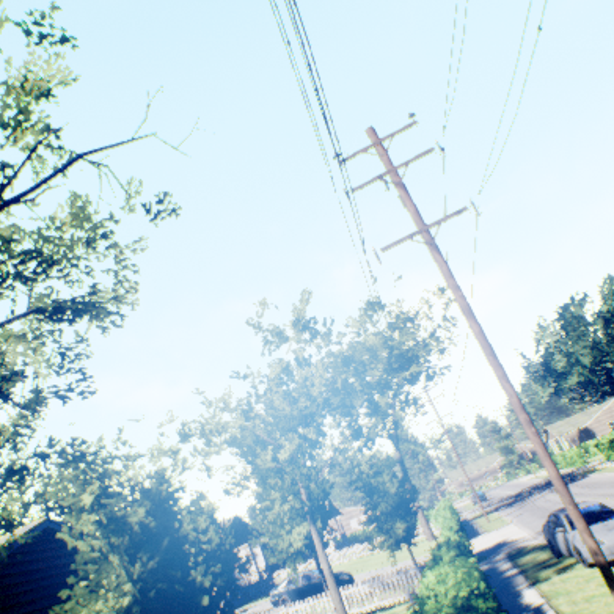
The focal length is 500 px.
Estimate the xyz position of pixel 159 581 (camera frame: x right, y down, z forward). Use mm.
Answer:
(-2290, 4286, 7268)

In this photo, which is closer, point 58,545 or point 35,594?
point 35,594

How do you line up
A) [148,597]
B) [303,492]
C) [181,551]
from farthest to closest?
1. [303,492]
2. [181,551]
3. [148,597]

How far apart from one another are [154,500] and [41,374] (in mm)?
3431

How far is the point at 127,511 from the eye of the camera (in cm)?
794

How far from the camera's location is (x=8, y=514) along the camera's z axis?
46947mm

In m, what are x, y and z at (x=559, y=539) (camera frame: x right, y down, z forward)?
(8.34, 7.72, 15.62)

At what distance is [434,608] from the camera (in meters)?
7.62

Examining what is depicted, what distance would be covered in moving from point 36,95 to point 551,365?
43811mm

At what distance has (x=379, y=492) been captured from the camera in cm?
2159

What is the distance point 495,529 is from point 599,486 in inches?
335

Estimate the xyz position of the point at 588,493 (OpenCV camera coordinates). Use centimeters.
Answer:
(1843, 1239, 3146)

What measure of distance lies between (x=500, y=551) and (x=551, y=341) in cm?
2276

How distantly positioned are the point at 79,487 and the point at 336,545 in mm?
58728

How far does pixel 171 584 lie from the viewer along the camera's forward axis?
7635 millimetres

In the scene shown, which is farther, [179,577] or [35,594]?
[35,594]

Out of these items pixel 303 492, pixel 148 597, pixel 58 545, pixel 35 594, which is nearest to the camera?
pixel 148 597

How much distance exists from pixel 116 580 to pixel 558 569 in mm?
14415

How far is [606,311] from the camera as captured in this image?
42.2 metres

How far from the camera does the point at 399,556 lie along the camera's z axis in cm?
3775

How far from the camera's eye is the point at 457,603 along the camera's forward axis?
786 centimetres

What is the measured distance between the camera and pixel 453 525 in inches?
1229
